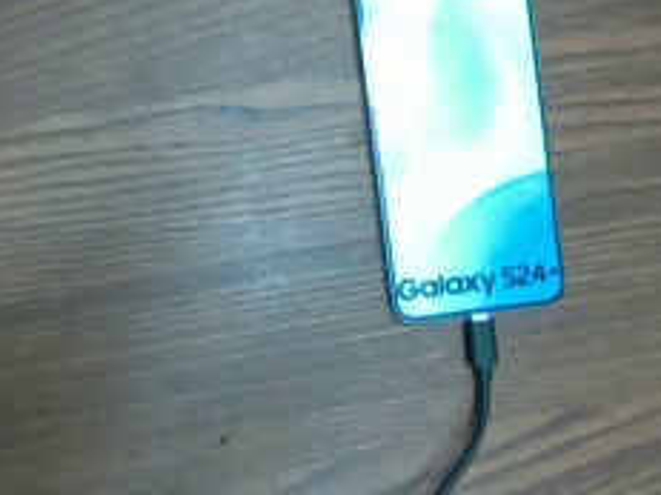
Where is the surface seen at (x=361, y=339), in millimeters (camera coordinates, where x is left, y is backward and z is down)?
(-13, -405, 40)

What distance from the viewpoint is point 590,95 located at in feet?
1.40

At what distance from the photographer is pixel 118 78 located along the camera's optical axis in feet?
1.28

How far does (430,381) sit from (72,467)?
15.8 cm

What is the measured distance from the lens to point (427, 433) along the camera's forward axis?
16.11 inches

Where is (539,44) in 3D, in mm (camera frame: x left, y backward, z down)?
(-90, -424, -89)

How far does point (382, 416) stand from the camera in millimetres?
406

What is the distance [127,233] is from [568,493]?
8.82 inches

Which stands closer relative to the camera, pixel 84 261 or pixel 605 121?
pixel 84 261

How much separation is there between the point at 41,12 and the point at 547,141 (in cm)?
22.6

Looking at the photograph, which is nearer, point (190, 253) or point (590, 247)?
point (190, 253)

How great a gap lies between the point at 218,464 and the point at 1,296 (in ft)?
0.38

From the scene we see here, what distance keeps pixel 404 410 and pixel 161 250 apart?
0.413 feet

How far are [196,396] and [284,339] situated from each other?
45mm

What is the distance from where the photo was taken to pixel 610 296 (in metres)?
0.43

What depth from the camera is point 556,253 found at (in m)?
0.41

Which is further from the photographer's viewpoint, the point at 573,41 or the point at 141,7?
the point at 573,41

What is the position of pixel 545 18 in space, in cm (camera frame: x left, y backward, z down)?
(-9.3, -42.5, -10.0)

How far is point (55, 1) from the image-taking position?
38.6 centimetres

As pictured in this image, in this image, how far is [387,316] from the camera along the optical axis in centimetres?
40.8

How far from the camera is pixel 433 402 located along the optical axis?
410 millimetres
